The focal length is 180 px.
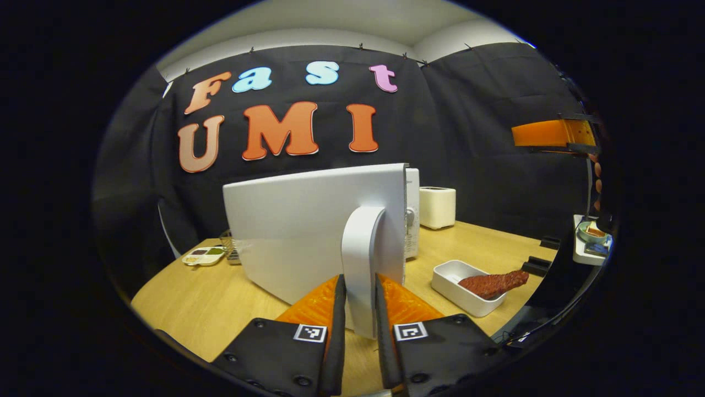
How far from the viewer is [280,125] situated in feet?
2.380

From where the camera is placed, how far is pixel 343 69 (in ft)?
2.545

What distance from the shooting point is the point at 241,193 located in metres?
0.224

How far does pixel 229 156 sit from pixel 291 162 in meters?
0.325

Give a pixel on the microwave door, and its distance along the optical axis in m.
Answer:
(308, 231), 0.168 m

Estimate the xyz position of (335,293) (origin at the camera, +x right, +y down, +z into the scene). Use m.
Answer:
(-0.012, 0.075, 0.109)

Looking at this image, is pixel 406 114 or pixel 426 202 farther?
pixel 406 114

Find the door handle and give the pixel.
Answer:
(361, 259)

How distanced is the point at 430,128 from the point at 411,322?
105.6 centimetres

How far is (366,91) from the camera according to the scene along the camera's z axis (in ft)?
2.658

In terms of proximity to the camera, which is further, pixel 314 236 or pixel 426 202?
pixel 426 202

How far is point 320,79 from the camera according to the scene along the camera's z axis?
0.755m

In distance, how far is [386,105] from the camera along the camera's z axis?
2.744ft

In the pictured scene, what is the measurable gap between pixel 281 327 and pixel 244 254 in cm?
27.7

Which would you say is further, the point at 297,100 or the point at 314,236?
the point at 297,100

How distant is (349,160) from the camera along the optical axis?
858 millimetres

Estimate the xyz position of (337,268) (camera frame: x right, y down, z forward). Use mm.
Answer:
(-14, 75, 158)

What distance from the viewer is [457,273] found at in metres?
0.298

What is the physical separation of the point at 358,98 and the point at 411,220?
2.638 feet

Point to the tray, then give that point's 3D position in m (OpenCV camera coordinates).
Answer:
(453, 285), at (0.169, 0.162, 0.227)
